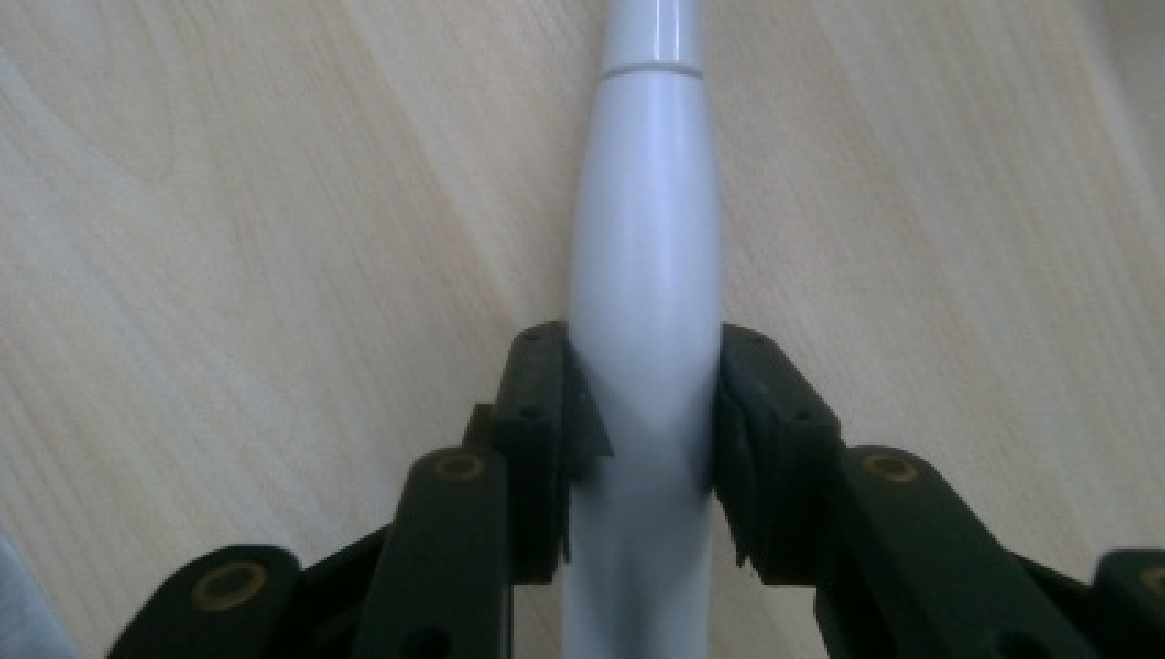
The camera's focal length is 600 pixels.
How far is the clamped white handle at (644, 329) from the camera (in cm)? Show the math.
Real size ≈ 2.2 cm
Opposite edges: (569, 328), (717, 331)
Size in pixels = √((717 − 569)² + (331 − 328)²) = 148 px
Distance = focal length × real size / size in pixels = 600 × 2.2 / 148 = 8.9 cm
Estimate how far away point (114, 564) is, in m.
0.12
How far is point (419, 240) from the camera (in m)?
0.12
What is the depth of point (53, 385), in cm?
12.0
